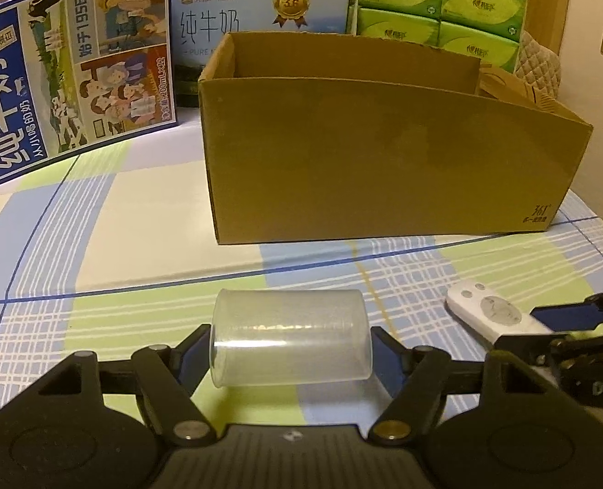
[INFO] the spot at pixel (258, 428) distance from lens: 6.0 centimetres
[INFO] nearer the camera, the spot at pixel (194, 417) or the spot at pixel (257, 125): The spot at pixel (194, 417)
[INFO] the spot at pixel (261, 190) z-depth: 22.5 centimetres
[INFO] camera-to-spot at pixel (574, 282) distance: 24.4 centimetres
